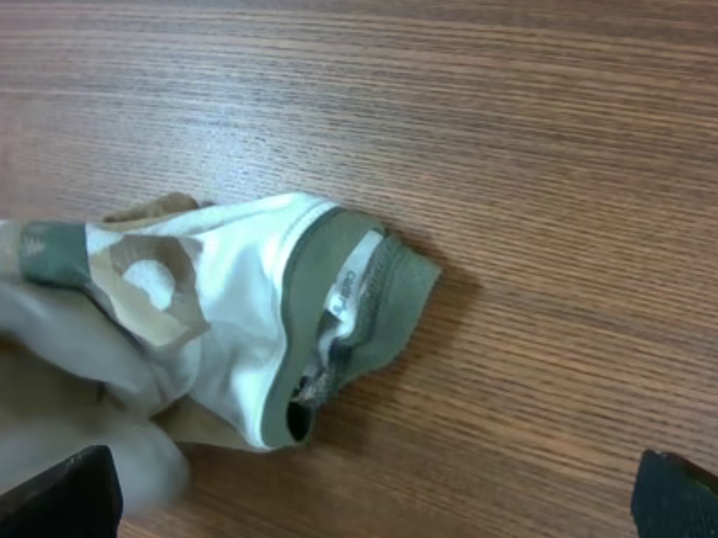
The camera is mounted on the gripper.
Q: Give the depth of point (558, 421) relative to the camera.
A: 7.7 inches.
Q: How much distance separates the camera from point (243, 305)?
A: 7.7 inches.
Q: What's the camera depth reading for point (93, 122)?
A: 11.0 inches.
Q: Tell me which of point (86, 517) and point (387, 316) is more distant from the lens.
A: Point (387, 316).
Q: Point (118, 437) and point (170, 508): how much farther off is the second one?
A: 1.6 inches.
